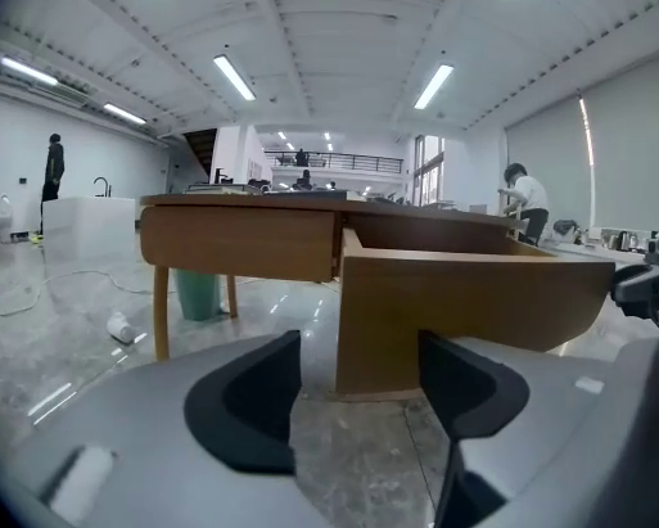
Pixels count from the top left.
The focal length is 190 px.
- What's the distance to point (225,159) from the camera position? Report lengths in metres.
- about 4.48 m
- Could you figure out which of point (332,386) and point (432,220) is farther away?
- point (332,386)
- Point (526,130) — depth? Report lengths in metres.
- about 1.88 m
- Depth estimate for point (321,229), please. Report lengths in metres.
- about 0.30 m
